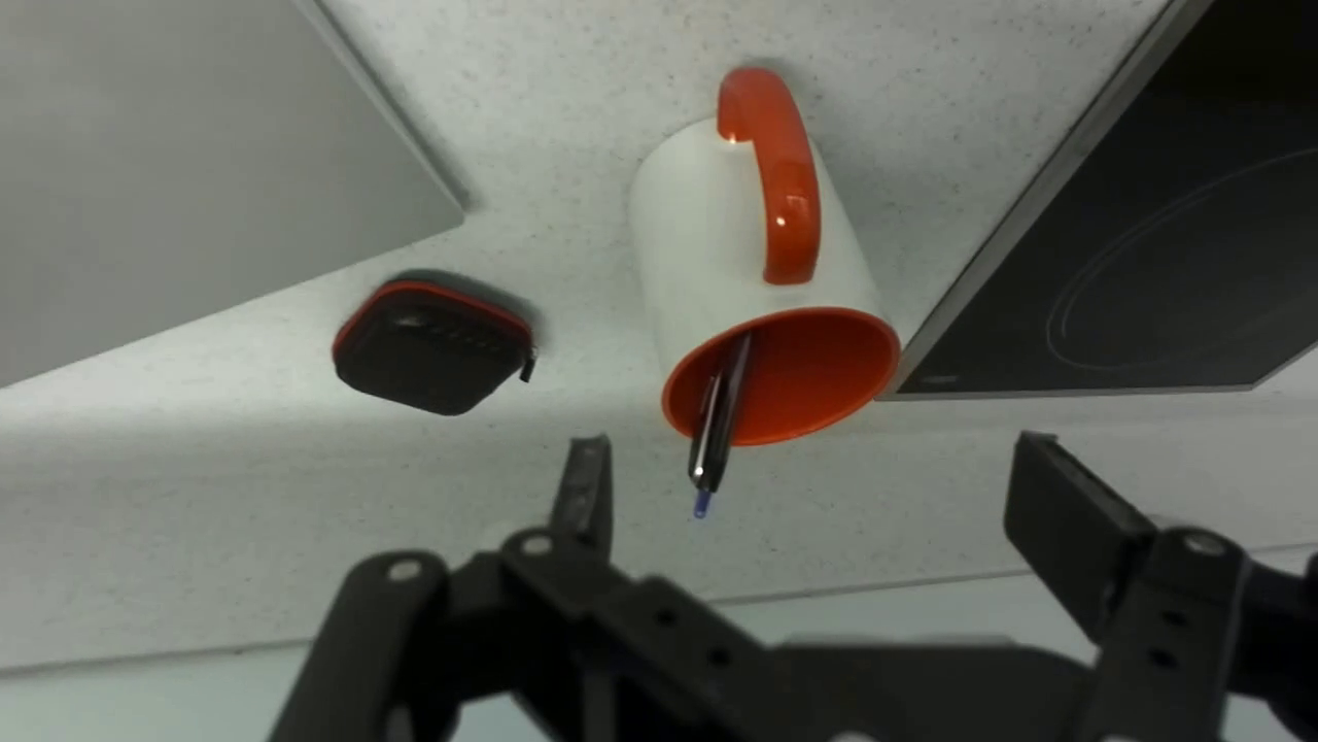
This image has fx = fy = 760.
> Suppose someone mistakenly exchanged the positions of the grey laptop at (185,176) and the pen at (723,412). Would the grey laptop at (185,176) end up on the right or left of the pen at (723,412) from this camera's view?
Right.
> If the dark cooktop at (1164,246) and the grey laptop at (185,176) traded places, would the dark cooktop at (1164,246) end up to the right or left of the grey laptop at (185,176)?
Left.
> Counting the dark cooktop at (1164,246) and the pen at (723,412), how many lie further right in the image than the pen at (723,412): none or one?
One.
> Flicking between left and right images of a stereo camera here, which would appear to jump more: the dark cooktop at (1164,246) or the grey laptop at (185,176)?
The grey laptop.
